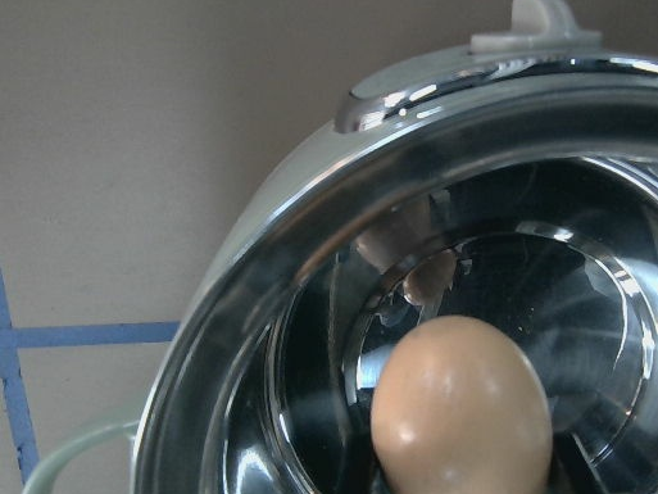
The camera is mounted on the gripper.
**Distance of the egg from the gripper fingertips?**
3.1 centimeters.

